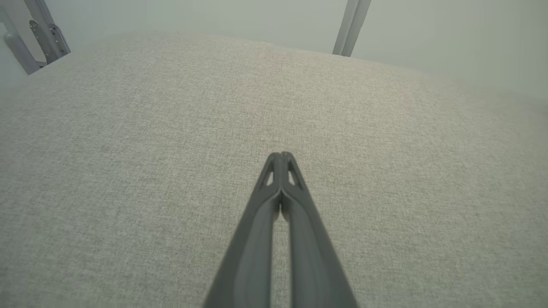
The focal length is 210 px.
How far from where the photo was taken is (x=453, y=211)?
171 mm

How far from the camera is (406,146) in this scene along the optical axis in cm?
21.6

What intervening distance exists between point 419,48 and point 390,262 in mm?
797

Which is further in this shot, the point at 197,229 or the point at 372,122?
the point at 372,122

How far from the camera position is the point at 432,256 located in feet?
0.483

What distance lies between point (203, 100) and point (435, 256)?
24.9 cm

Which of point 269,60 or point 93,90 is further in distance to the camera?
point 269,60

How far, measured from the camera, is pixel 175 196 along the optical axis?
6.03 inches

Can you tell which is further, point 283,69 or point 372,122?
point 283,69

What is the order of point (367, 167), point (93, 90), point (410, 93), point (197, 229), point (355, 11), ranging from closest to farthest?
point (197, 229) → point (367, 167) → point (93, 90) → point (410, 93) → point (355, 11)

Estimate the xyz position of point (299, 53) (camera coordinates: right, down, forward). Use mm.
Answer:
(46, -169, 381)

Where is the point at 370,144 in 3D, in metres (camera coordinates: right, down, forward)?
(0.098, -0.001, 0.213)

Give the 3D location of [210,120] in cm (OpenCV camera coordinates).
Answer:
(-6.4, -2.5, 20.8)

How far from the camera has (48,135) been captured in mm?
174

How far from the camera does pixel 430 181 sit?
0.619ft

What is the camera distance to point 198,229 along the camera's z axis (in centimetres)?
14.1

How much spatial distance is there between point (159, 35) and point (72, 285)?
38.2cm

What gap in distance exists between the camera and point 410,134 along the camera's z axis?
231mm

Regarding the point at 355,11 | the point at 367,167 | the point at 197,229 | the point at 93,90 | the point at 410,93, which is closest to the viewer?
the point at 197,229

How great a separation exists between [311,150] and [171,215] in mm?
127

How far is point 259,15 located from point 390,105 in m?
0.553

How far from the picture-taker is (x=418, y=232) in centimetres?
15.7

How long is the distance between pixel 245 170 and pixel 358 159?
0.346ft
